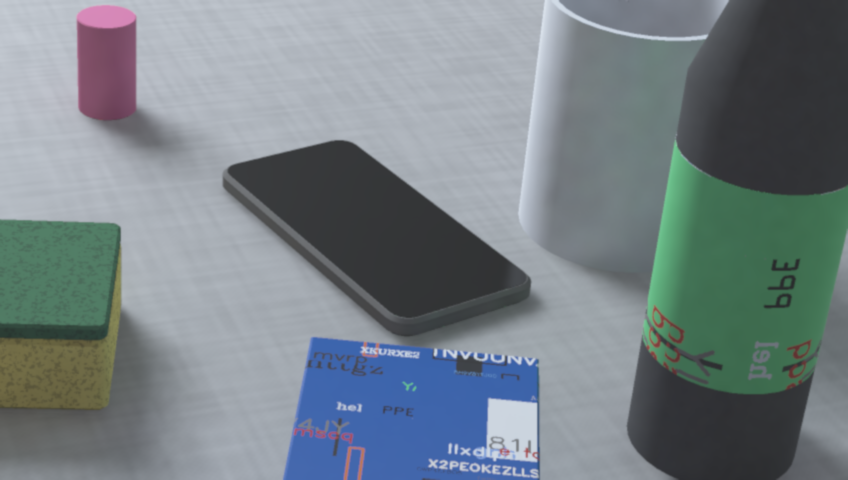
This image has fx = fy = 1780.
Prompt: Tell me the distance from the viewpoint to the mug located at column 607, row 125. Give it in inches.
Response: Somewhere near 27.5 inches.

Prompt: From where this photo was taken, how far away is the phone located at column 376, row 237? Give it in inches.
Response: The phone located at column 376, row 237 sits about 28.3 inches away.

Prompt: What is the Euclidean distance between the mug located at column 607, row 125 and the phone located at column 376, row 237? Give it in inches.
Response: Somewhere around 4.1 inches.

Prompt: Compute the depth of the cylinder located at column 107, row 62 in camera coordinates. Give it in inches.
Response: The depth is 31.2 inches.

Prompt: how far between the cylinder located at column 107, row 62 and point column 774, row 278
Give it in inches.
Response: Somewhere around 13.9 inches.

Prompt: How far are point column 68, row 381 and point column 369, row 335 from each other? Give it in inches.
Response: Around 4.7 inches, point to point.

